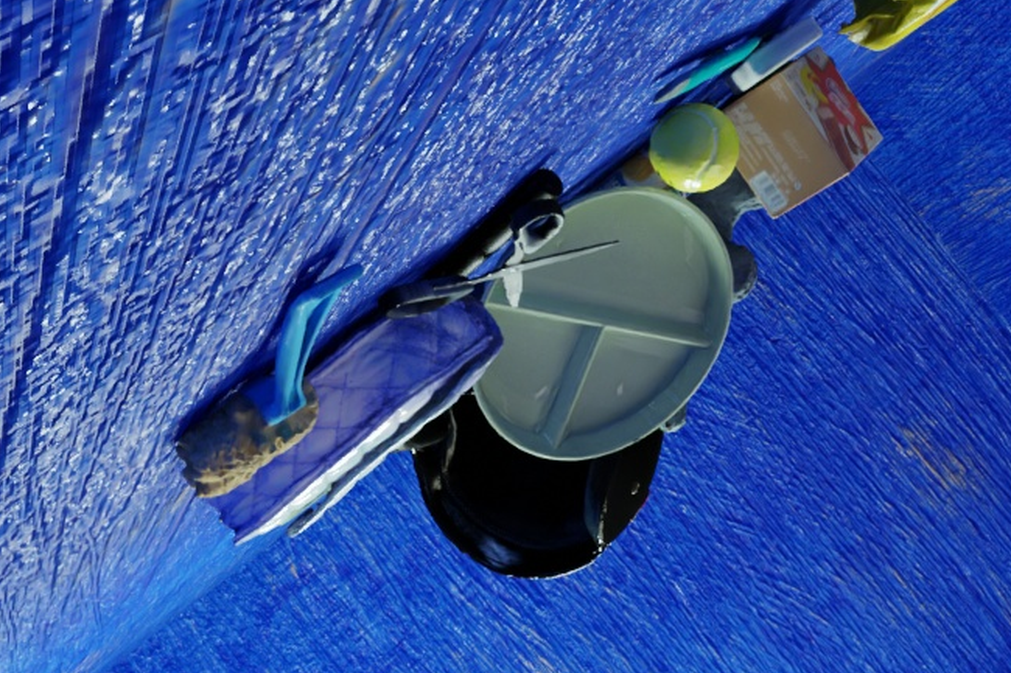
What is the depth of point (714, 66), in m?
0.922
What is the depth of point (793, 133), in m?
1.074
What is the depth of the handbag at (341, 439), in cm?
91.9
